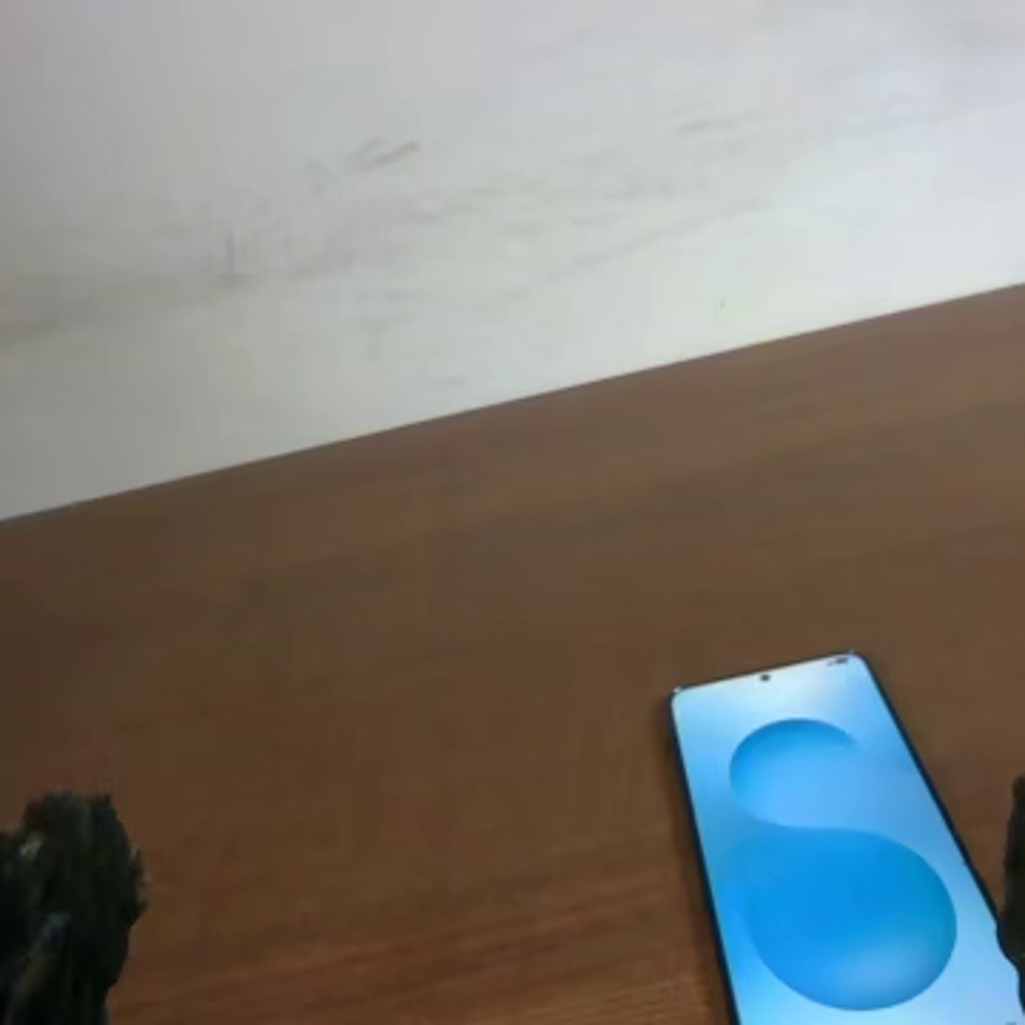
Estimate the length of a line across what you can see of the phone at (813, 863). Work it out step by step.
Real span: about 7.2 cm
Endpoints: (708, 886), (951, 834)
Span in the image = sqrt((951 - 708)^2 + (886 - 834)^2) = 249 px
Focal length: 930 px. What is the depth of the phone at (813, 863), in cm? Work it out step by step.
Distance from the camera = focal length * real span / span in the image = 930 * 7.2 / 249 = 26.9 cm
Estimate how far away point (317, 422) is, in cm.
62.8
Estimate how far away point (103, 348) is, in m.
0.590
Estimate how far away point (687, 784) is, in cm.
30.8
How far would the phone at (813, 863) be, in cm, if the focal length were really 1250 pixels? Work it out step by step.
Distance from the camera = focal length * real span / span in the image = 1250 * 7.2 / 249 = 36.1 cm
